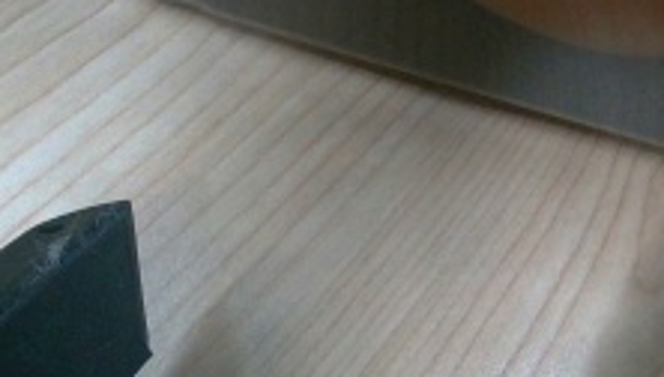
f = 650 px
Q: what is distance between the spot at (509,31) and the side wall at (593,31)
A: 0.012m
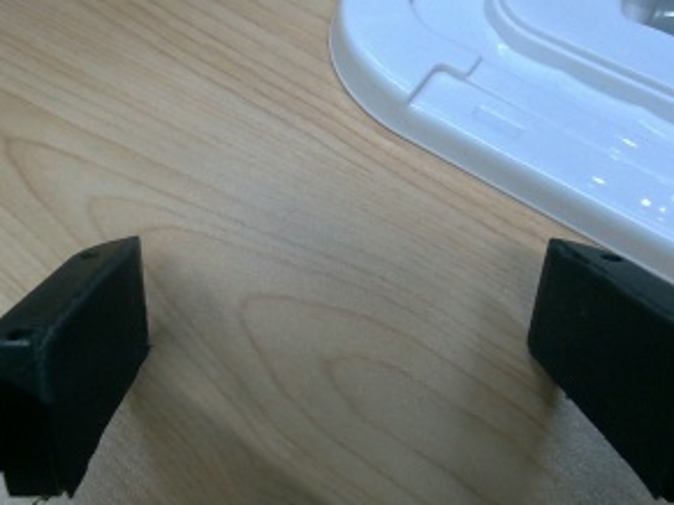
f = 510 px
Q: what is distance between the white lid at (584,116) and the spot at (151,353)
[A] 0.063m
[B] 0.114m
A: [B]
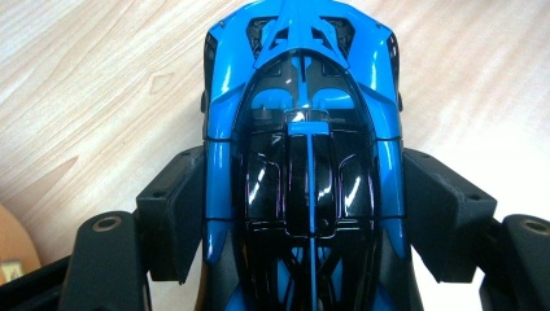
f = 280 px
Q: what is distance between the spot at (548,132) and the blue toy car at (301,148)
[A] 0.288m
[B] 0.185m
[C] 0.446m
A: [B]
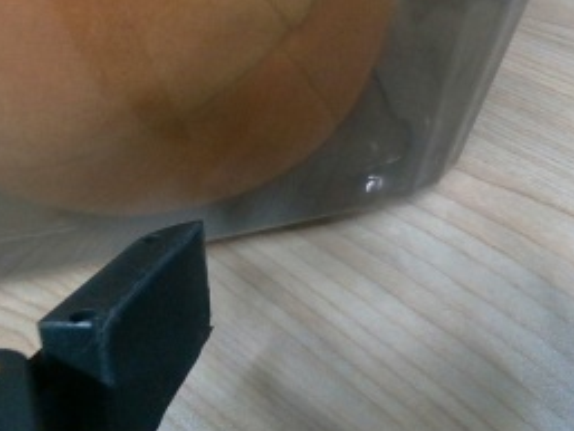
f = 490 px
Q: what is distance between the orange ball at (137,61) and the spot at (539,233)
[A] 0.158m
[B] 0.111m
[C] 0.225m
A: [B]
